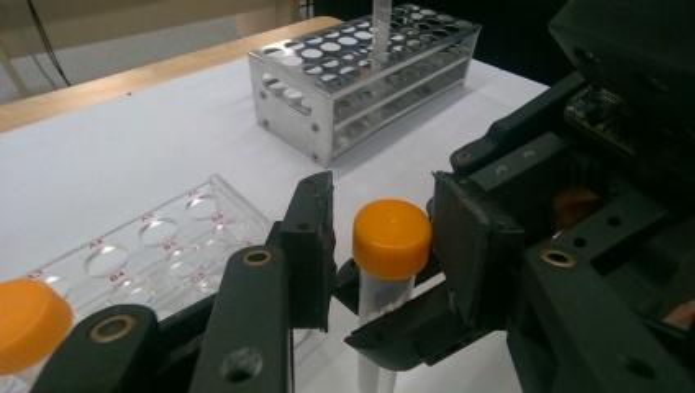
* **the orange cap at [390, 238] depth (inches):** 3.7
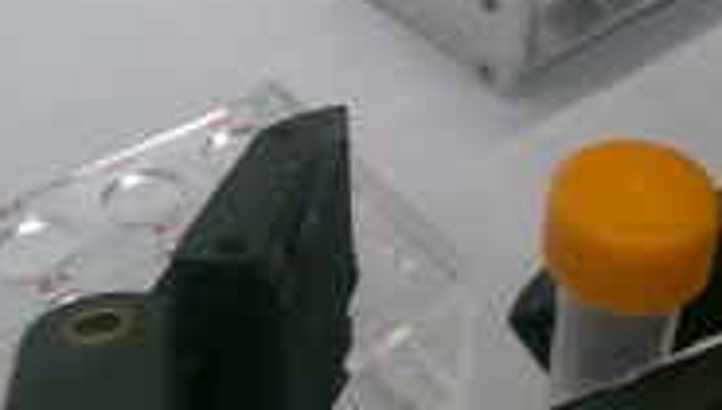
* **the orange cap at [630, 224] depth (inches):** 3.8
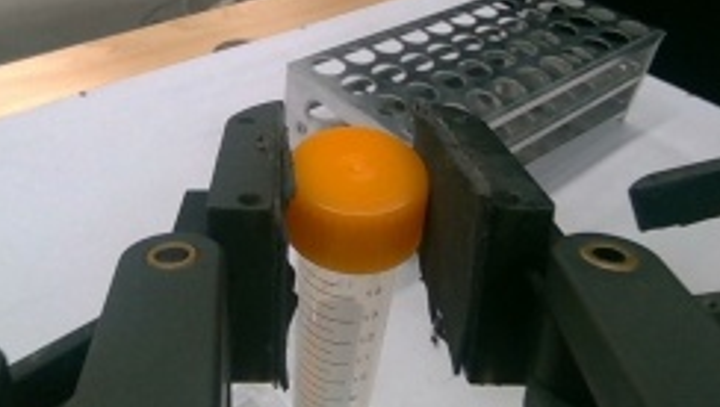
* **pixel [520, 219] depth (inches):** 3.2
